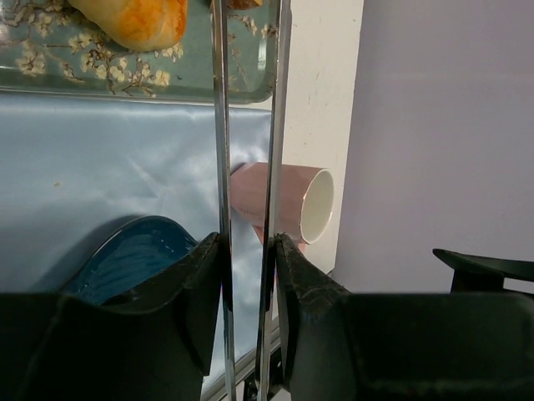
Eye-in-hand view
The floral tray seen at (54, 52) lies, in relation to the dark blue plate seen at (151, 242), on the left side of it in the image.
Along the image's vertical axis, the dark blue plate seen at (151, 242) is displaced from the bread seen at (143, 25) in this direction: down.
To get the bread seen at (143, 25) to the position of the floral tray seen at (54, 52), move it in camera terms 5.8 centimeters to the left, 2.1 centimeters down and 0.6 centimeters back.
